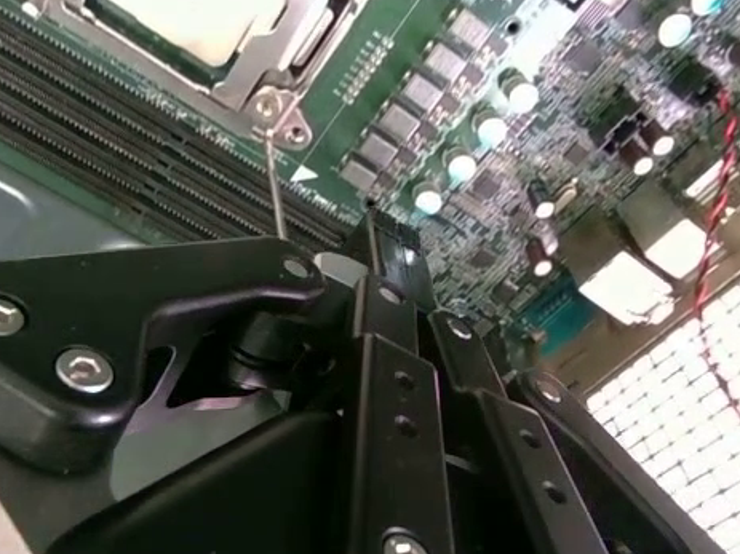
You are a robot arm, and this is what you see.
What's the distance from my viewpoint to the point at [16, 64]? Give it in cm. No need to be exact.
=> 18 cm
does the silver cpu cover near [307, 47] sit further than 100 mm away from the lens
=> yes
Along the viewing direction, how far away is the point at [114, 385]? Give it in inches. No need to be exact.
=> 3 in
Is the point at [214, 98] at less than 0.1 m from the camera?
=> no
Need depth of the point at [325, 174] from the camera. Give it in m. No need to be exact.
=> 0.20 m
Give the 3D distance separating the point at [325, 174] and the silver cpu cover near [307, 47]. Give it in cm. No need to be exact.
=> 4 cm
